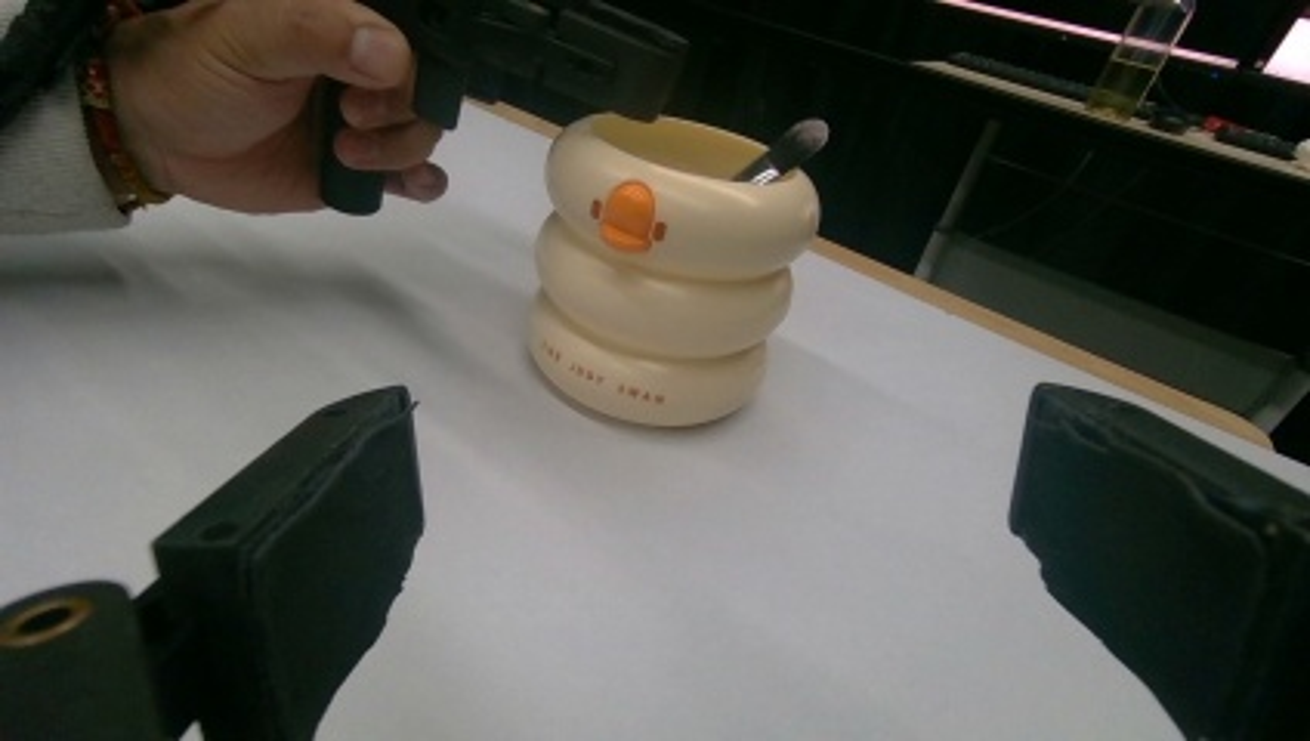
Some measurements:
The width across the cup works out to ten centimetres.
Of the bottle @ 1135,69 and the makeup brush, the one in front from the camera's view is the makeup brush.
